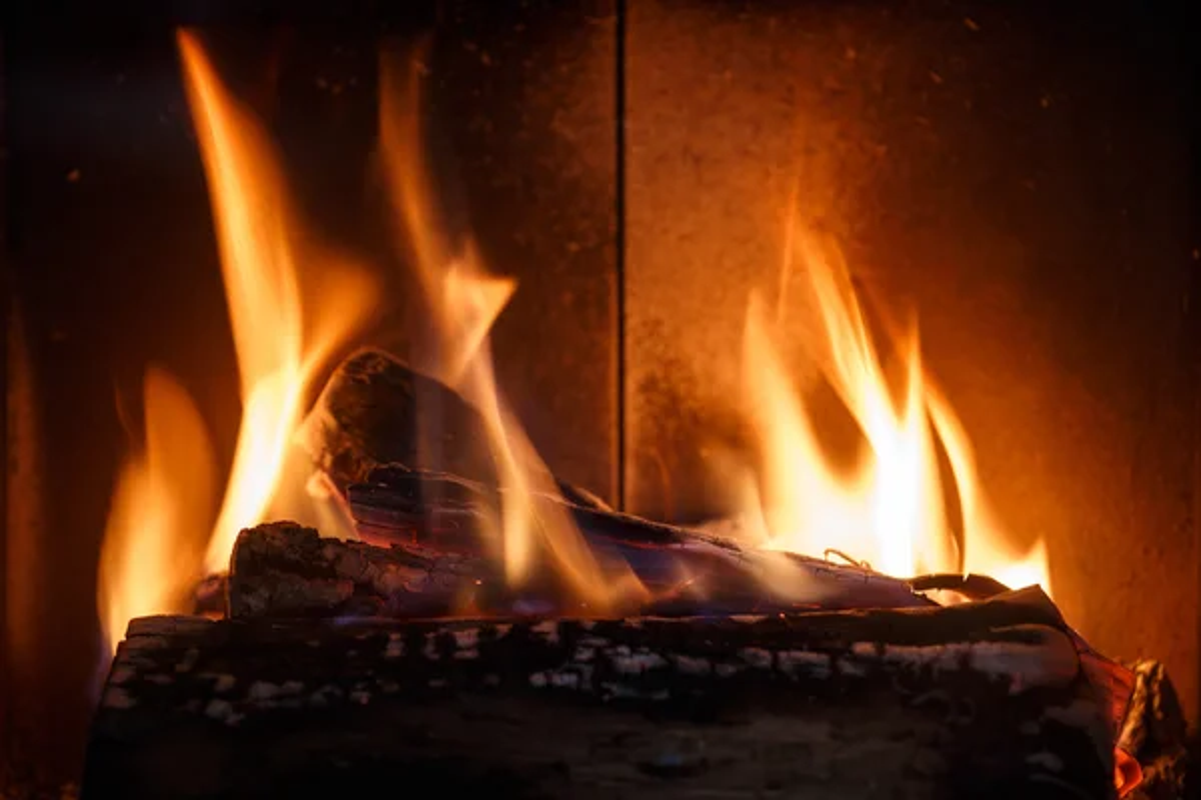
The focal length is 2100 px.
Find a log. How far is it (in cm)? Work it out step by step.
Position in the image: (481, 575)
Endpoints: (235, 569), (925, 599)
Apparent size = sqrt((925 - 235)**2 + (599 - 569)**2) = 691 px
True size ~ 21.0 cm
Depth = focal length * true size / apparent size = 2100 * 21.0 / 691 = 63.8 cm
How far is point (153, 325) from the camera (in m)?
0.77
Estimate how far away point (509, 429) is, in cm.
76.9
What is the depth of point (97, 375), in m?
0.77
